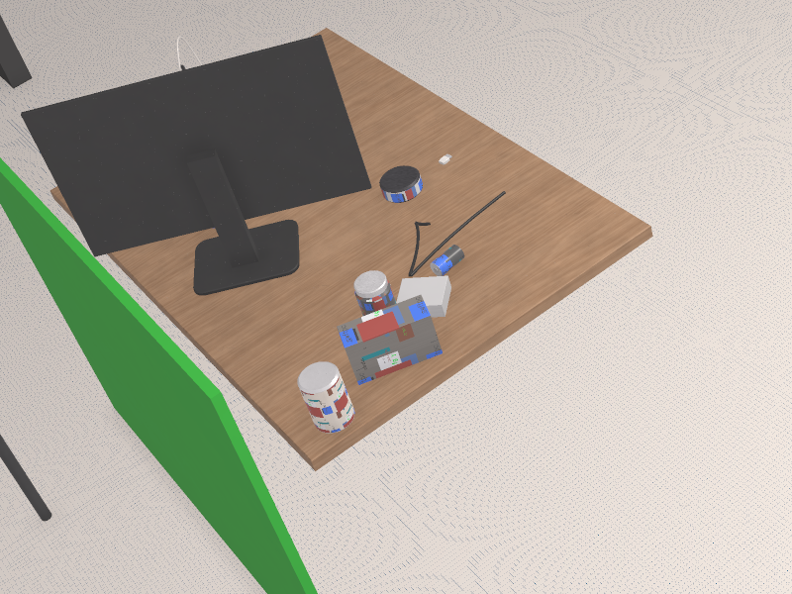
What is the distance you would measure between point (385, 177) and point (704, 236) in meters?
1.042

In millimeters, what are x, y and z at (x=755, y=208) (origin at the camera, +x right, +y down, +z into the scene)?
(910, -224, 3627)

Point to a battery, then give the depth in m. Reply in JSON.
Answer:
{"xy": [446, 260], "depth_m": 2.704}

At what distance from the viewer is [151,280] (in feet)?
9.623

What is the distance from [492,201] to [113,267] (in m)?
1.633

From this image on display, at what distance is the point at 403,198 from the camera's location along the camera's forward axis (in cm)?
290.3

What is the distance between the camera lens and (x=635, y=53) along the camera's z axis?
4.250 metres

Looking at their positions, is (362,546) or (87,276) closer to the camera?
(87,276)

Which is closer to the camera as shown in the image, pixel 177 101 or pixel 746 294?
pixel 177 101

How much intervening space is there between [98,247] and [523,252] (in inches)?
33.28

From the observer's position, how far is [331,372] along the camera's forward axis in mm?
2439

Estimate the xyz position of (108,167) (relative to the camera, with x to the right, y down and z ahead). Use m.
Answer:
(-0.547, -0.246, 2.732)

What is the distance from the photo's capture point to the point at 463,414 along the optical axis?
336.0cm

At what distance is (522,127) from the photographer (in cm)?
412.4

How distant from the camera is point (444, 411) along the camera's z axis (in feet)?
11.098

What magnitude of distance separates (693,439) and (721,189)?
0.846 metres

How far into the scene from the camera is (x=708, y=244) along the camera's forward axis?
3575 millimetres

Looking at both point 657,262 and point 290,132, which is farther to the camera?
point 657,262

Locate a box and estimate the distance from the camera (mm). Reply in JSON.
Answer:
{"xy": [390, 340], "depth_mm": 2513}
